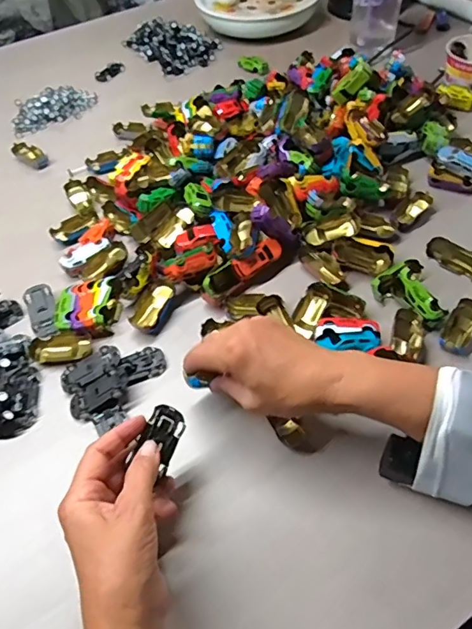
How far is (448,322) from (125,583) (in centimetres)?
39.0

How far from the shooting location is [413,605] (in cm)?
37.0

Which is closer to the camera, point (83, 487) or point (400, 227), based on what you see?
point (83, 487)

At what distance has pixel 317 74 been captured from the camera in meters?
0.693

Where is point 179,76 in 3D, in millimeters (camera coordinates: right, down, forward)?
(-104, -438, 866)

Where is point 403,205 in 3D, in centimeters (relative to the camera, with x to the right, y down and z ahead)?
(21.6, -14.1, 61.5)

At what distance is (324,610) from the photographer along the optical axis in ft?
1.248

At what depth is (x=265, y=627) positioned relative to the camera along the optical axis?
1.235ft

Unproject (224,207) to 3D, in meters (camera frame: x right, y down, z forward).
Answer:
(-0.014, -0.134, 0.597)

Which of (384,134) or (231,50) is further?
(231,50)

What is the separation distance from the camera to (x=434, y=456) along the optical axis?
36.5cm

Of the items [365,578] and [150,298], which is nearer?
[365,578]

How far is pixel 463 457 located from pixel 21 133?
782 millimetres

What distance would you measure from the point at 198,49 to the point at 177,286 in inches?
22.42

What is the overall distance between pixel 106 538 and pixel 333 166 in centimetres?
48.6

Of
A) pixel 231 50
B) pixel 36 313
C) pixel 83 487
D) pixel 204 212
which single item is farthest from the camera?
pixel 231 50

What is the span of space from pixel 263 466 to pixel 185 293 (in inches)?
8.54

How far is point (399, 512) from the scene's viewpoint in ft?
1.302

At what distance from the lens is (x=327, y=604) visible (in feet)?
1.254

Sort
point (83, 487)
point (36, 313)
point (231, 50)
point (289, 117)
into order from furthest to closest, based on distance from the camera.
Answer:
point (231, 50), point (289, 117), point (36, 313), point (83, 487)

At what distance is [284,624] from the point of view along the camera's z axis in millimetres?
377

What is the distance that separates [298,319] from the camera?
0.522m

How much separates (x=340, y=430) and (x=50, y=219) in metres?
0.466
